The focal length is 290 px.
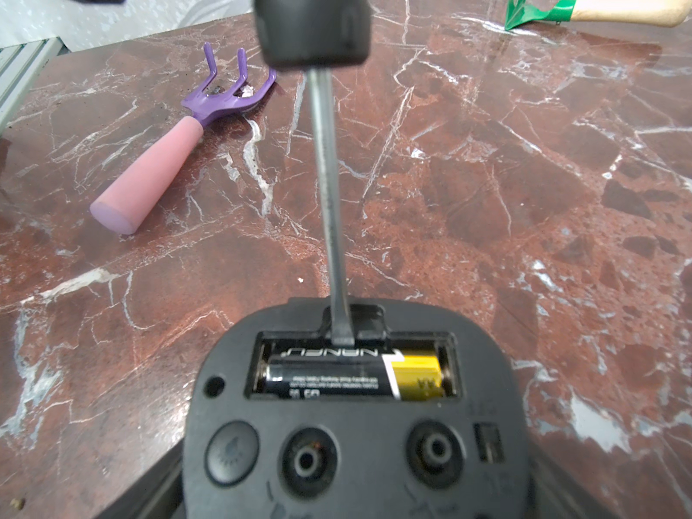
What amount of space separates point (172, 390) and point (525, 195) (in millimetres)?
219

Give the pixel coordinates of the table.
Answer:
(576, 180)

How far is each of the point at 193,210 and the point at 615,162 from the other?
0.285 meters

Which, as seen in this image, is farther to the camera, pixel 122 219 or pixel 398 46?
pixel 398 46

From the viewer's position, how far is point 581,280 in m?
0.145

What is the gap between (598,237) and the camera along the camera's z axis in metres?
0.158

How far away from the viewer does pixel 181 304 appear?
162 millimetres

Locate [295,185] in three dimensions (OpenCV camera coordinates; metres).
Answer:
(-0.035, -0.048, 0.206)

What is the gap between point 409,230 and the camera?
0.573 feet

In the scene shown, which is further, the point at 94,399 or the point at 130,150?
the point at 130,150

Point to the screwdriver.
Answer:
(328,202)

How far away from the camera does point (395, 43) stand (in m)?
0.320

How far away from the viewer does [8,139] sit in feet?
0.936

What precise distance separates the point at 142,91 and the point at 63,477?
0.330 m

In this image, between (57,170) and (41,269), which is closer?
(41,269)

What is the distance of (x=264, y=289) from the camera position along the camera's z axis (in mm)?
162

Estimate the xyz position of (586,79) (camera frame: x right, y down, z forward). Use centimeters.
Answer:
(20.6, -14.4, 24.5)

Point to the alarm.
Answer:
(351,440)

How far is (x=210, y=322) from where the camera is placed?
15.4 centimetres

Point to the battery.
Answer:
(328,373)

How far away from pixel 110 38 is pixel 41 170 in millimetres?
327
